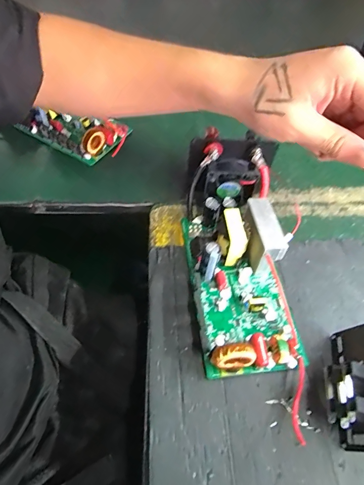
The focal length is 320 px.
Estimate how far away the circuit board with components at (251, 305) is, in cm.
32.5
